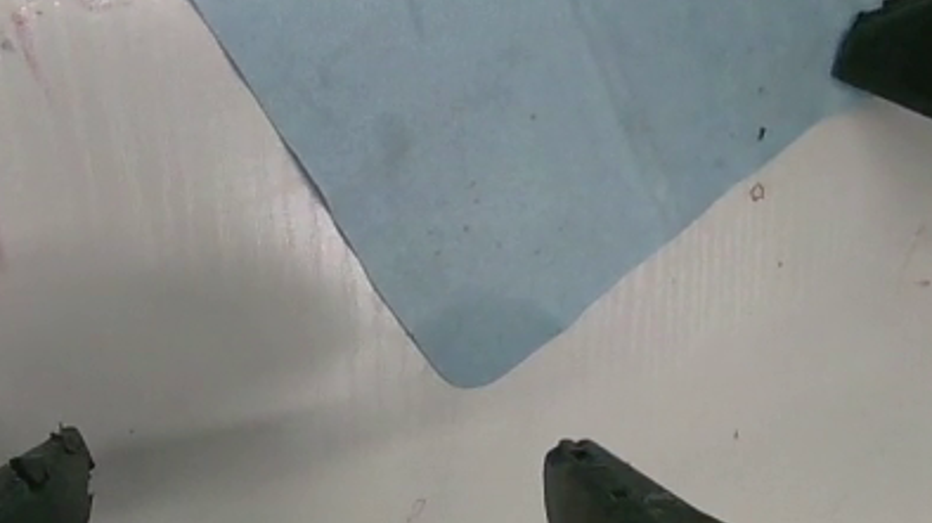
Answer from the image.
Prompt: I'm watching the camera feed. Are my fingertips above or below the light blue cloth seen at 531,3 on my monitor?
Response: The fingertips appear below the light blue cloth seen at 531,3 in the picture.

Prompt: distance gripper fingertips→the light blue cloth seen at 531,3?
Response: 0.097 meters away.

